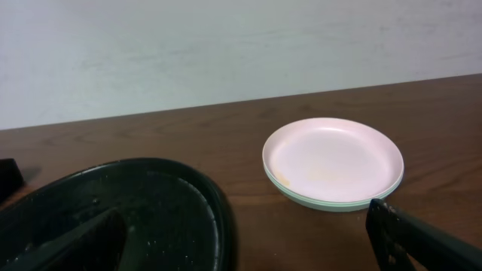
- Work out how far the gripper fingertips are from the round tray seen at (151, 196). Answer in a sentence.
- Measured from the fingertips, the round tray seen at (151, 196) is 0.298 m away.
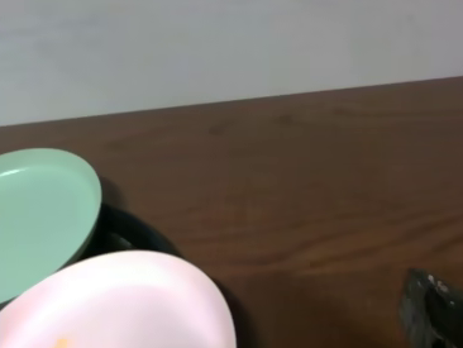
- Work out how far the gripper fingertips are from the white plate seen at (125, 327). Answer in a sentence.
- Measured from the fingertips, the white plate seen at (125, 327) is 0.198 m away.
